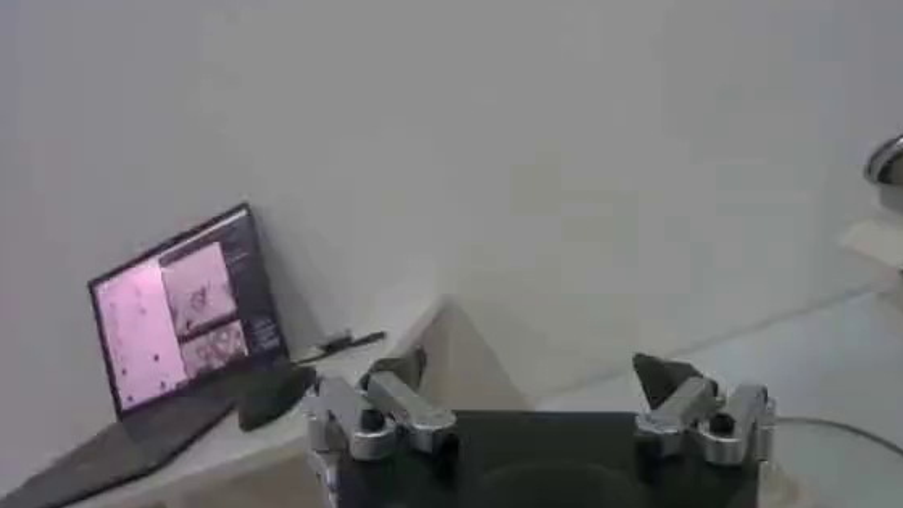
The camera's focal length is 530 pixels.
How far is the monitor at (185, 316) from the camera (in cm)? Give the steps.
Real span ≈ 23.9 cm
Edges: (160, 245), (208, 377)
Span in the image = √((208 - 160)² + (377 - 245)²) = 140 px
Depth = focal length × real span / span in the image = 530 × 23.9 / 140 = 90.5 cm
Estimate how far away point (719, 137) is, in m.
0.666
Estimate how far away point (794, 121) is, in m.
0.642
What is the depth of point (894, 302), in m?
0.391
